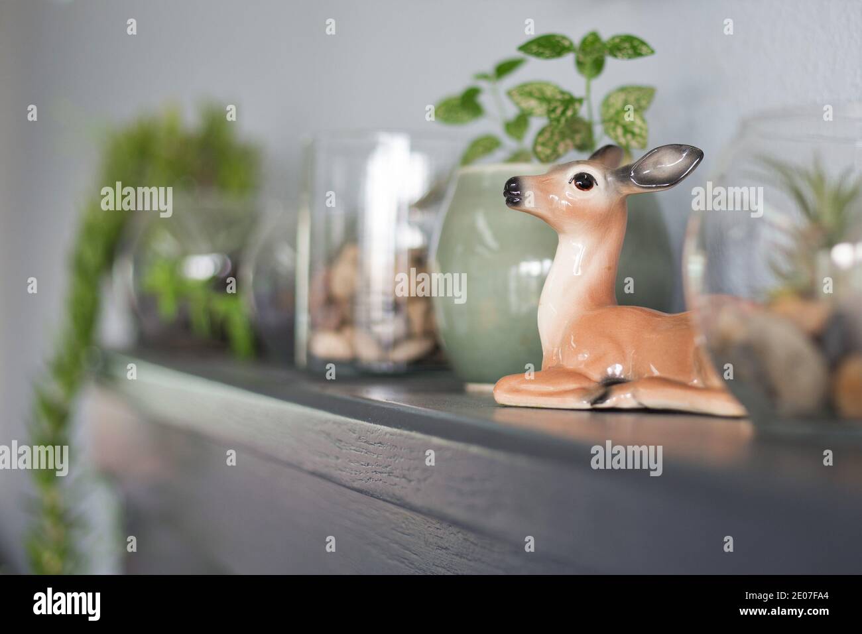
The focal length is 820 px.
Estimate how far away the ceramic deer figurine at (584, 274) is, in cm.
51.4
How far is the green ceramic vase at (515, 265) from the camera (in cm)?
61.6
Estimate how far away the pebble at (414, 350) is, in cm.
75.9
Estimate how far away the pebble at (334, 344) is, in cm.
78.3
